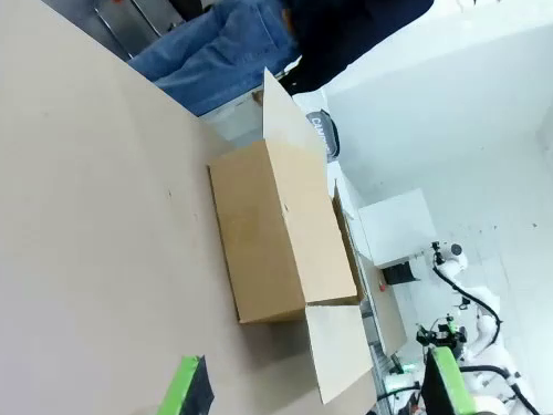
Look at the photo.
I need the actual distance from the spot at <94, 281> to the spot at <103, 374>, not the on-screen one. Use mm.
=> It comes to 83 mm.
Q: distance between the spot at <6, 177> and the spot at <378, 144>? Use mm.
=> Approximately 2704 mm.
How far is the spot at <378, 144> from me, looking through this camera? Use mm.
=> Its depth is about 2772 mm.
How far is the spot at <500, 287> located from the spot at <392, 296>? Use mm.
=> approx 1070 mm
Find which of the spot at <71, 104> and the spot at <500, 287> lies farther from the camera.
=> I think the spot at <500, 287>.
